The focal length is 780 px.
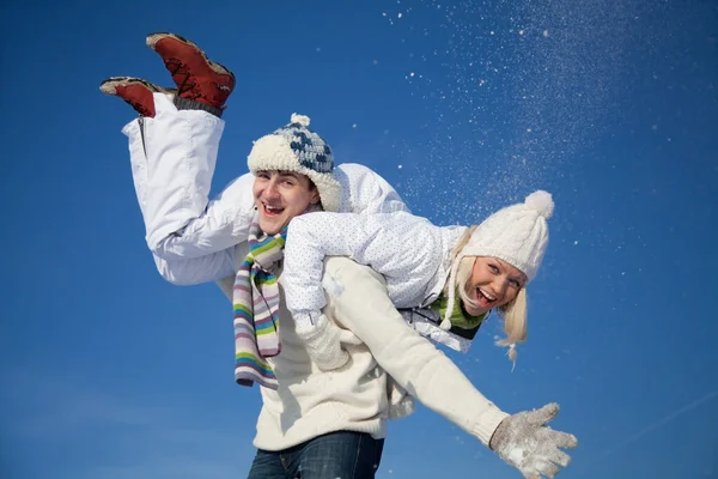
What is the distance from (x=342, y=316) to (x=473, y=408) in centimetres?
67

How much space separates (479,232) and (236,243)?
3.67 ft

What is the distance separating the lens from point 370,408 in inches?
129

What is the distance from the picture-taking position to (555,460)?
97.7 inches

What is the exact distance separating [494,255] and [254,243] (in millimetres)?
1043

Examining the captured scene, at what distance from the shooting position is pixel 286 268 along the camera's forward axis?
3158 millimetres

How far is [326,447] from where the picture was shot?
3191 millimetres

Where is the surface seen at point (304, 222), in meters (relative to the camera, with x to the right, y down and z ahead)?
(-0.22, -0.07, 3.17)

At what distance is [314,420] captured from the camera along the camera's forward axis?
3.28 m

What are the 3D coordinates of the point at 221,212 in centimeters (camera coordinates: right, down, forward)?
(-62, -12, 355)

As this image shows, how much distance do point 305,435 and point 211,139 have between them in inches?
57.5

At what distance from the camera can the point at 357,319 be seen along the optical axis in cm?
306

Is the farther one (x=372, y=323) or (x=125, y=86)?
(x=125, y=86)

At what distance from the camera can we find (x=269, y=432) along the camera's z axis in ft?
11.3

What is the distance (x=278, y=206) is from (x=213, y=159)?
20.2 inches

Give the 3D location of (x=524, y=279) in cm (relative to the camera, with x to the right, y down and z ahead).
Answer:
(74, 18, 349)

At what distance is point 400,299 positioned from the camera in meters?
3.36

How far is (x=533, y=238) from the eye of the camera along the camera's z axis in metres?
3.44

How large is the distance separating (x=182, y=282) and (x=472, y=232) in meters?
1.40
